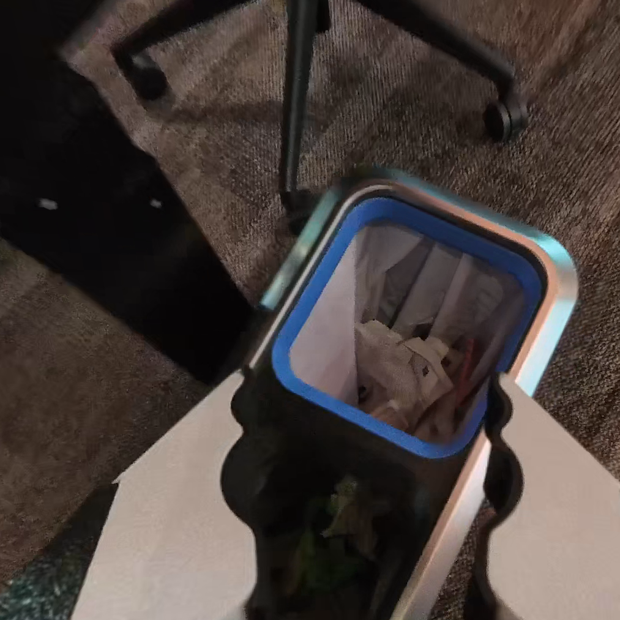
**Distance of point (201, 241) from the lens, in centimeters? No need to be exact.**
36 cm.

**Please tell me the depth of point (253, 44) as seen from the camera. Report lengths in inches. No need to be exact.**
42 in.

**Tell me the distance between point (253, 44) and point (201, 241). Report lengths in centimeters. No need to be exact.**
82 cm.

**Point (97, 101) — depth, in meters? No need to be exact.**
0.27 m.

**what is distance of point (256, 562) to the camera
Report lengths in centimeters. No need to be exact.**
7 cm.

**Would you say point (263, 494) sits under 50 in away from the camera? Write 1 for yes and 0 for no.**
1

